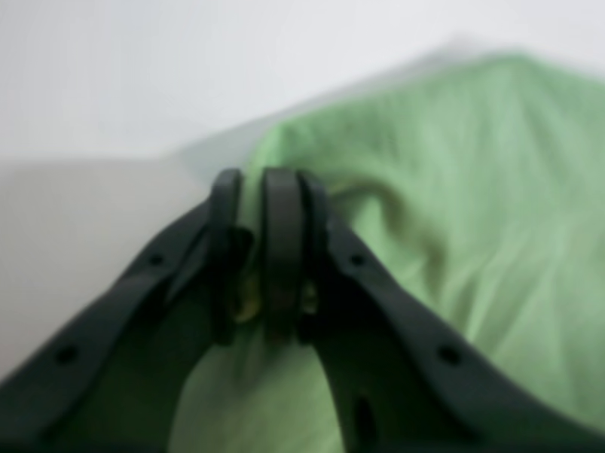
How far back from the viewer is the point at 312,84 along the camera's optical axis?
0.388 feet

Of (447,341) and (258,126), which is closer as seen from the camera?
(447,341)

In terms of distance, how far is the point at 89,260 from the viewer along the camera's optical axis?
4.20 inches

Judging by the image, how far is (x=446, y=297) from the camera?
132mm

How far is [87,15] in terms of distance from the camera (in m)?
0.10

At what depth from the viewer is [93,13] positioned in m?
0.10

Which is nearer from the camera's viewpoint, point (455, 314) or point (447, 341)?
point (447, 341)

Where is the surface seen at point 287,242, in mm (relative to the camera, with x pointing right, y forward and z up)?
(-4, 92, -4)

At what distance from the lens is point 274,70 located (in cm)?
11.5

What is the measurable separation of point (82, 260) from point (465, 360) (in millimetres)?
95

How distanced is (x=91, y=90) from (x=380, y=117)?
0.08 meters

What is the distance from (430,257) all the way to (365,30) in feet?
0.23

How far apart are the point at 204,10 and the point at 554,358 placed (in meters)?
0.16

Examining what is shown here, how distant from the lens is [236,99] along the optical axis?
0.11 m

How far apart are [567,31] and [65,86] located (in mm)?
154

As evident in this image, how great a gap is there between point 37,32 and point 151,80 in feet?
0.10

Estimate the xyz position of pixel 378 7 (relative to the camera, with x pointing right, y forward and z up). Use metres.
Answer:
(0.022, 0.122, 0.065)

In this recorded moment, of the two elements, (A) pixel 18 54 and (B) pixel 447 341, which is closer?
(B) pixel 447 341

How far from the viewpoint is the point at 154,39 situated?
0.11 metres

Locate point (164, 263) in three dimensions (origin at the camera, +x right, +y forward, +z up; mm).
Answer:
(-28, 82, -8)

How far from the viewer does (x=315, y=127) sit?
0.387 ft
